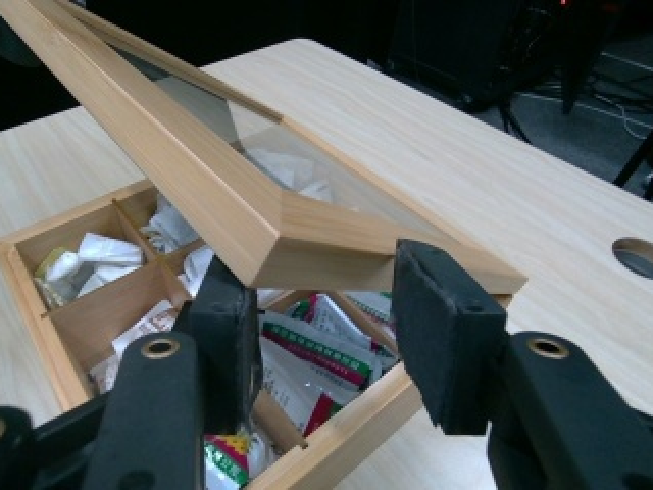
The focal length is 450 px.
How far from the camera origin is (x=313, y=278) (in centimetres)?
9.0

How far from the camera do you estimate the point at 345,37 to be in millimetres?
1677

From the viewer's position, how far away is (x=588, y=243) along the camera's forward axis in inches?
16.30

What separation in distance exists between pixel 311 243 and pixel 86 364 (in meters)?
0.248

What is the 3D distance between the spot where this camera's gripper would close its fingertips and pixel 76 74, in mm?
103

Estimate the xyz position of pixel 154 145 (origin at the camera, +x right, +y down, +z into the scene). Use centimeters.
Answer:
(-3.9, -2.2, 9.7)

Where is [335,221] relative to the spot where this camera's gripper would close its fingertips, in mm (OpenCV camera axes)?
(3, -12, -10)

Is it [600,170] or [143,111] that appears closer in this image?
[143,111]

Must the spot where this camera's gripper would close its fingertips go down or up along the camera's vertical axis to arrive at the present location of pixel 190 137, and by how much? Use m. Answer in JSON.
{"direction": "up", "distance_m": 0.031}

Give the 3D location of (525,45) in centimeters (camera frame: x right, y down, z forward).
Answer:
(79.3, -80.0, 184.9)

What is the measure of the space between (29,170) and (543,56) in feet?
6.689

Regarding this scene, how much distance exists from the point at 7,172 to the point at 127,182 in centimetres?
12.9

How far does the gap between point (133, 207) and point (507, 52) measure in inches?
69.87

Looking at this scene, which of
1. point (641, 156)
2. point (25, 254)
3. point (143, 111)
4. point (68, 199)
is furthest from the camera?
point (641, 156)

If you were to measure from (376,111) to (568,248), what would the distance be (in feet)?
0.876

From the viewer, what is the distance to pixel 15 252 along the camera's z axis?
25.8 cm

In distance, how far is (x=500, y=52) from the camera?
167.3cm

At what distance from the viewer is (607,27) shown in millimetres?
1567

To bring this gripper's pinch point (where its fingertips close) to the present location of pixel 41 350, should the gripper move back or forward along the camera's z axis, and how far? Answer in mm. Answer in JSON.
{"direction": "forward", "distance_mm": 103}

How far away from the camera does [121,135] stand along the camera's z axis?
0.361ft

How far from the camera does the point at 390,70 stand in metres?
1.918

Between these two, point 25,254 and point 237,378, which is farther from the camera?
point 25,254

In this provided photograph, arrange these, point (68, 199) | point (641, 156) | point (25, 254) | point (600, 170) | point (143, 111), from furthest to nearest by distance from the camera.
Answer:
point (600, 170)
point (641, 156)
point (68, 199)
point (25, 254)
point (143, 111)

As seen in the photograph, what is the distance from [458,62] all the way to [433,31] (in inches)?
5.85

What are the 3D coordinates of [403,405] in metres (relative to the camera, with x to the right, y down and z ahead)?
(0.041, 0.088, 0.247)

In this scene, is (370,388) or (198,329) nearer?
(198,329)

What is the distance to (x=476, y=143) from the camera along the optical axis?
515 mm
